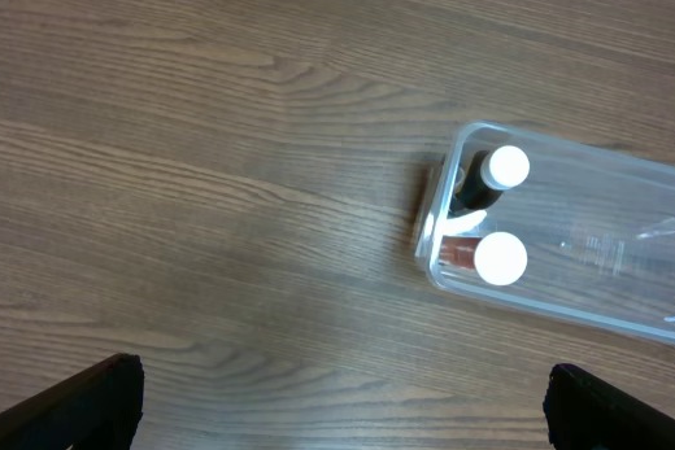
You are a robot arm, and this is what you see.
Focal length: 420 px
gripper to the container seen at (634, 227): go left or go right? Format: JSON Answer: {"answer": "right"}
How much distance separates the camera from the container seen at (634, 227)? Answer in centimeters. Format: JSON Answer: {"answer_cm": 42.6}
